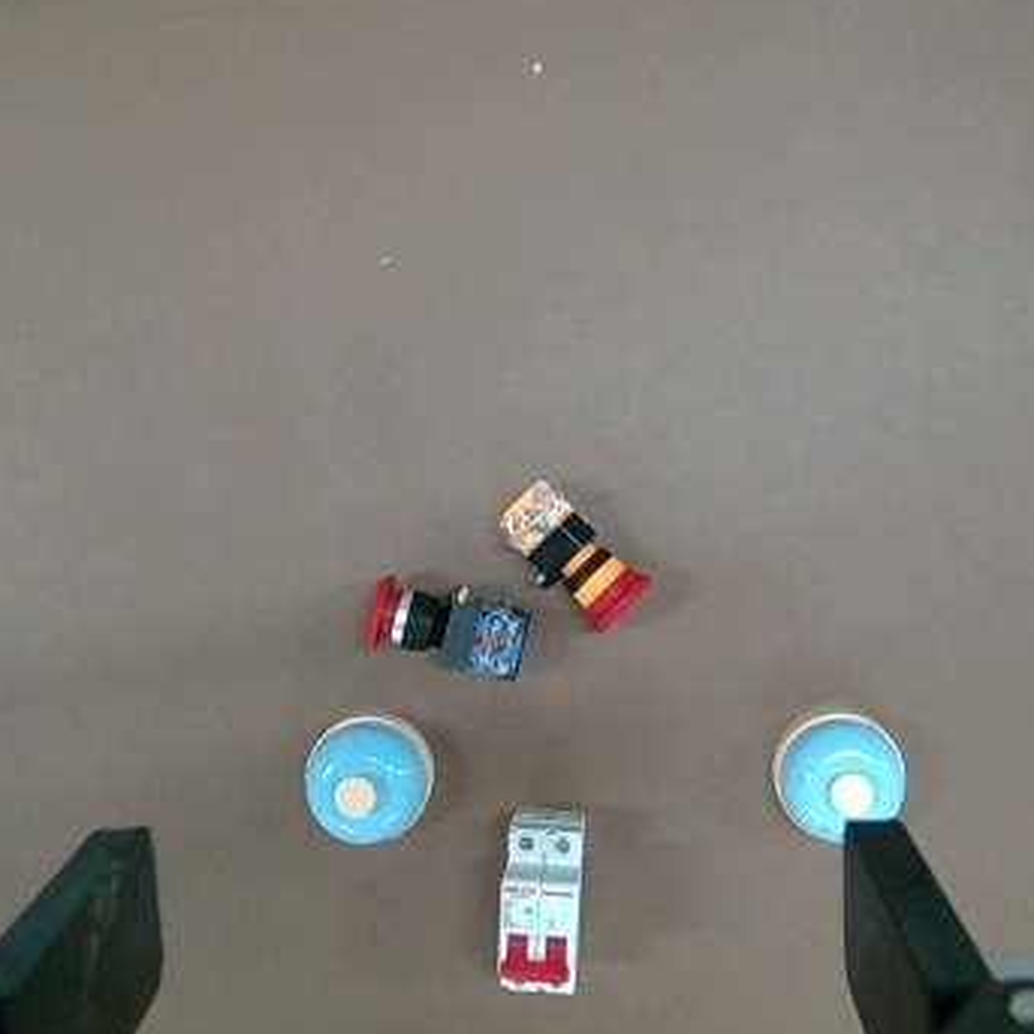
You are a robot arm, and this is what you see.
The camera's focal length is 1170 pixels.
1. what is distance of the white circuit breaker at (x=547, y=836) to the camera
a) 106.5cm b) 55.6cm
b
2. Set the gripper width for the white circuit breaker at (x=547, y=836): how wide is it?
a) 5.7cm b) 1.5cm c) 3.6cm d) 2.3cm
c
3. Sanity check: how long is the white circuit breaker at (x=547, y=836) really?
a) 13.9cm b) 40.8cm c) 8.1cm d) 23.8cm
c
